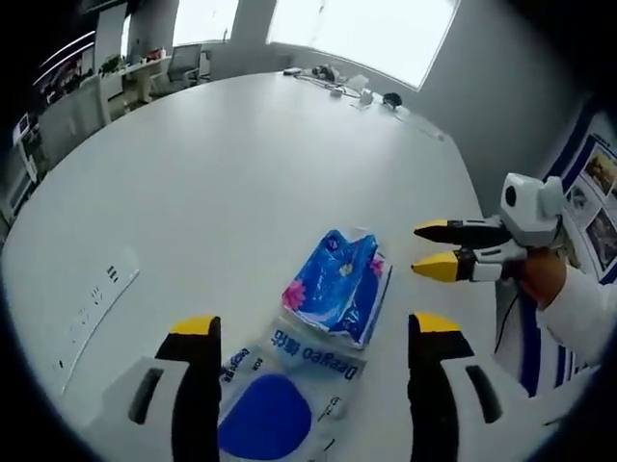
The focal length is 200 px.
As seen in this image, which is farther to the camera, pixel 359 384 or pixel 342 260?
pixel 342 260

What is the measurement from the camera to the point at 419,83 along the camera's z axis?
4.298 ft

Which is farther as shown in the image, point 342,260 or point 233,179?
point 233,179

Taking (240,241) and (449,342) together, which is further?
(240,241)

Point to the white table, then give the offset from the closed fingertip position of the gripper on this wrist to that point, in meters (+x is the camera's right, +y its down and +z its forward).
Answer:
[241, 173], offset (-0.121, -0.143, 0.193)

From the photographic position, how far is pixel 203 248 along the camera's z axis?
224mm

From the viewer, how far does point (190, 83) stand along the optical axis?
5.116 ft

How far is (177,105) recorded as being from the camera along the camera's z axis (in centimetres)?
44.4

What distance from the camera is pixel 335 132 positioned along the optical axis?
508mm

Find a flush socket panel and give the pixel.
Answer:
(96, 294)

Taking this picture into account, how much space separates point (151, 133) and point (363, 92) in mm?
917

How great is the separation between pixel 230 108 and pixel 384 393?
0.70 metres

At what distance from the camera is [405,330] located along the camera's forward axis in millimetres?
225

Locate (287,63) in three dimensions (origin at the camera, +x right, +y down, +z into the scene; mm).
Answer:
(-296, -1816, 1659)

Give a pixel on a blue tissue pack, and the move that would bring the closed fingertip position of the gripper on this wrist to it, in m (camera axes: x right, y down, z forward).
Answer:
(337, 285), offset (0.028, 0.013, 0.097)

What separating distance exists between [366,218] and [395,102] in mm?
1064

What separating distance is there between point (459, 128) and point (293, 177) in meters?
1.90

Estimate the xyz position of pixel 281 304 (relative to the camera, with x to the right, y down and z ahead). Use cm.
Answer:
(-3.7, 8.3, 21.1)

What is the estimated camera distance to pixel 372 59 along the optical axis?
1354 millimetres

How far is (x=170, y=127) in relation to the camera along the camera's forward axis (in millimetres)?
361
